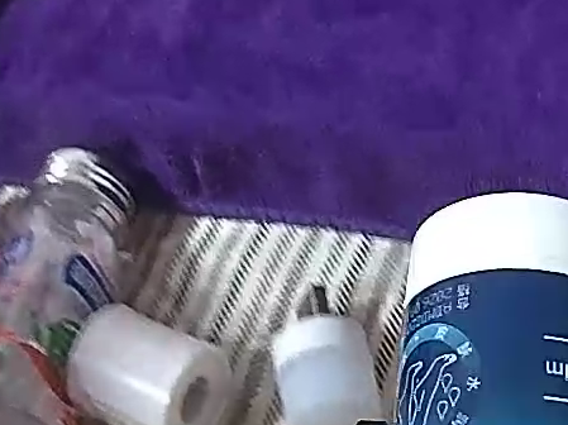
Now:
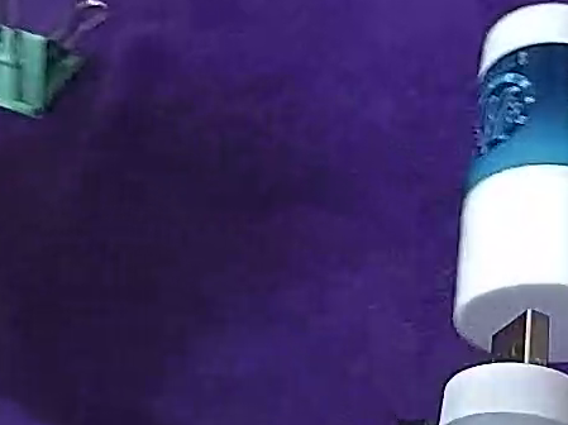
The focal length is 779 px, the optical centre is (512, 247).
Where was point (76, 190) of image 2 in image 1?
[181, 21]
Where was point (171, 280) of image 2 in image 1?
[268, 62]
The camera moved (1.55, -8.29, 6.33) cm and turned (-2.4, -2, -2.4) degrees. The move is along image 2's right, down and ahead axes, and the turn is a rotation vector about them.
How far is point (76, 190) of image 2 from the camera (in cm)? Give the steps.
In image 1: (181, 21)
Lens distortion: too large to triangulate
Depth: about 19.9 cm
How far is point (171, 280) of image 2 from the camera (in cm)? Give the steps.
In image 1: (268, 62)
Lens distortion: too large to triangulate
Depth: about 18.1 cm
